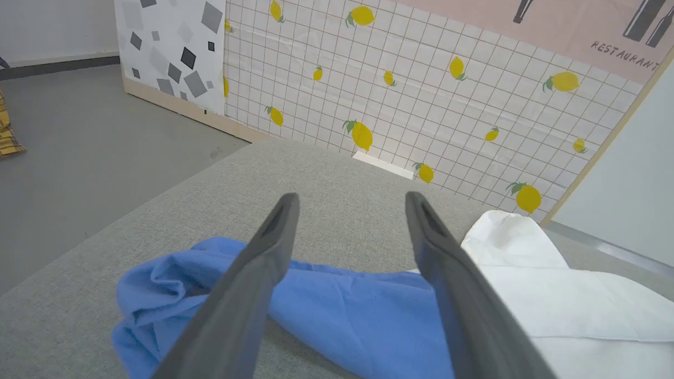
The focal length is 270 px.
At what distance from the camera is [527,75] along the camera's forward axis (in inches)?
27.69

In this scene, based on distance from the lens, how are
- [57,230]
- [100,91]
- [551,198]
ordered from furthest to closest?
[100,91], [551,198], [57,230]

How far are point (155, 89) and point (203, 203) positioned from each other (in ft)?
3.698

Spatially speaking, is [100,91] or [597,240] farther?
[100,91]

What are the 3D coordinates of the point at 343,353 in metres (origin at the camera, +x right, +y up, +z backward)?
(0.004, -0.108, -0.182)

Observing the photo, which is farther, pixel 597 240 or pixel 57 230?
pixel 597 240

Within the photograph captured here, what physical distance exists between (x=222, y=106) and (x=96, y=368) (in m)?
1.046

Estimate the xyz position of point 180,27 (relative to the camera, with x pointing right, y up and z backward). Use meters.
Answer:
(-0.563, 0.581, -0.950)

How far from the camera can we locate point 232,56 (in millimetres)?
947

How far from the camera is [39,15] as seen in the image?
3.521 ft

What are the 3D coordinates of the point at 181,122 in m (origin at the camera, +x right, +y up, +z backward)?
(-0.645, 0.279, -1.118)

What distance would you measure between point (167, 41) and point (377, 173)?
1.047 metres

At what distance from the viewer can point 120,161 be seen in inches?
33.96

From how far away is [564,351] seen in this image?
23.2 centimetres

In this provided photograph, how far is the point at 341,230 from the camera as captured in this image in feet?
0.968

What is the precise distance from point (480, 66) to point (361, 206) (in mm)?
643

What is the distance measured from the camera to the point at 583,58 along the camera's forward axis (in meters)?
0.646

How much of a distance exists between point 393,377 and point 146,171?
0.953 m

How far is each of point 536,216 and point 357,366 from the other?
929mm

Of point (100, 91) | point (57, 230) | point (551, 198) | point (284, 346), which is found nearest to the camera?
point (284, 346)

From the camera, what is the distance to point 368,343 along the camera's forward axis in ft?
0.614

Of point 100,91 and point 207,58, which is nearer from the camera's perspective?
point 207,58

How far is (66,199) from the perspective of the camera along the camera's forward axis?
70.2cm
